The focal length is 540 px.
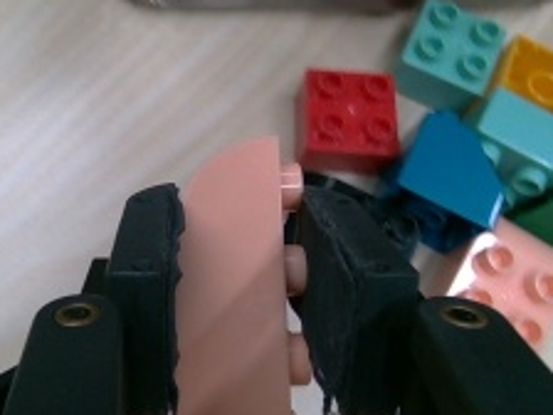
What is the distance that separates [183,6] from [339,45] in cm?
6.5

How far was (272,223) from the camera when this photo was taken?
0.10 m

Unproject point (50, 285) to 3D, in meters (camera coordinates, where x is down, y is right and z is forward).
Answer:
(0.026, -0.076, 0.172)

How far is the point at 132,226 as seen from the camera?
0.284 ft

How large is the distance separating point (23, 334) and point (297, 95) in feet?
0.43

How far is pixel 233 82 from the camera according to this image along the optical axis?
0.21 m

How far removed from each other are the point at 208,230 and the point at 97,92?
0.12 metres

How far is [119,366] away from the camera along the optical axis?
0.06m

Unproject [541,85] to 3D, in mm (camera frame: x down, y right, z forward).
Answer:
(-44, 93, 206)

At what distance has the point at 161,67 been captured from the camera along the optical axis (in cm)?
20.5

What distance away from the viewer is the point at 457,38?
20.8cm

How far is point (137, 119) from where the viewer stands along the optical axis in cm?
19.7

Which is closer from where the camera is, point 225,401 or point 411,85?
point 225,401

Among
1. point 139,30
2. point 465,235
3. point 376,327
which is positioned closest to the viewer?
point 376,327

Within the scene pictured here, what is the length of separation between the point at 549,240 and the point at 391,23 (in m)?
0.10

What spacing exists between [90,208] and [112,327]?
4.95 inches

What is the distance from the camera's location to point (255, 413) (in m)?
0.09

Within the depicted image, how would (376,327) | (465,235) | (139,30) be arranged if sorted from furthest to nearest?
(139,30), (465,235), (376,327)

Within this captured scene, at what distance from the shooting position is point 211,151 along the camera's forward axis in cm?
19.8

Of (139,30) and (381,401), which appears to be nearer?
(381,401)

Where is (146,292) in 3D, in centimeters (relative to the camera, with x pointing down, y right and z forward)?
(1.2, -1.8, 7.4)

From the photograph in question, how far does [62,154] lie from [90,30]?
5.4 cm

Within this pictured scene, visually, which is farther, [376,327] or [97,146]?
[97,146]
